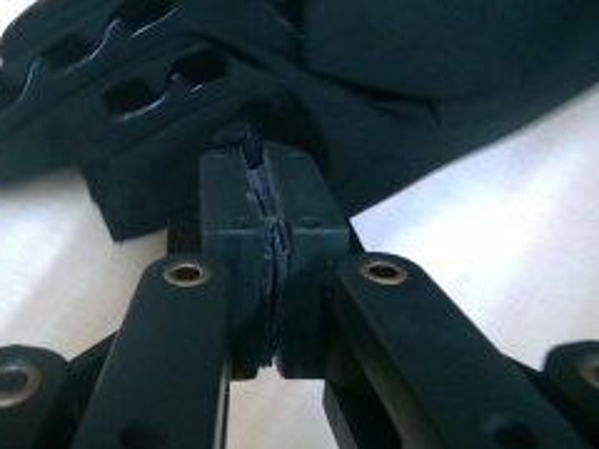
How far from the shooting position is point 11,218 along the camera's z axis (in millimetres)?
145

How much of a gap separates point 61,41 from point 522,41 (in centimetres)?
12.4

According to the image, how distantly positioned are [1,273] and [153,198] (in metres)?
0.053

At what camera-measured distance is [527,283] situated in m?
0.177

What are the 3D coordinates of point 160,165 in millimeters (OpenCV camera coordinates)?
(-34, -15, 130)

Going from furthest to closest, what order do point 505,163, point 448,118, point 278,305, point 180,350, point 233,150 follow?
point 505,163
point 448,118
point 233,150
point 278,305
point 180,350

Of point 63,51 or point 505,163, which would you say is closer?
point 63,51

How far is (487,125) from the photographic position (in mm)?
163

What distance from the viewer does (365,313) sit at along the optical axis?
7.2 cm

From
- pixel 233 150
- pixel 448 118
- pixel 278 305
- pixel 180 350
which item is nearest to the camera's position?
pixel 180 350

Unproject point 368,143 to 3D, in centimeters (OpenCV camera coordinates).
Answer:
(1.7, -2.1, 14.2)

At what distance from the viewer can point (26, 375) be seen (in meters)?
0.059

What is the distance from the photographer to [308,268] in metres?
0.089

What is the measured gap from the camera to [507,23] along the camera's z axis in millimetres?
155

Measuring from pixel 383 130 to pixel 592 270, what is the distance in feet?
0.285

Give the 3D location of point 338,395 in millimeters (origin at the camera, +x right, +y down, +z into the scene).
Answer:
(5, 26, 85)

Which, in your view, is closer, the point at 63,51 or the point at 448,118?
the point at 63,51

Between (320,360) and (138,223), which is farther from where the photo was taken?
(138,223)

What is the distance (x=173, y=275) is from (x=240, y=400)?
0.086m

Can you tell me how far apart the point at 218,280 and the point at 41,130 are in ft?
0.261

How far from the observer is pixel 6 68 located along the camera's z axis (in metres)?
0.128

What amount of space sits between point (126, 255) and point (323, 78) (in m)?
0.073

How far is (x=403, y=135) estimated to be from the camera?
14.7 cm
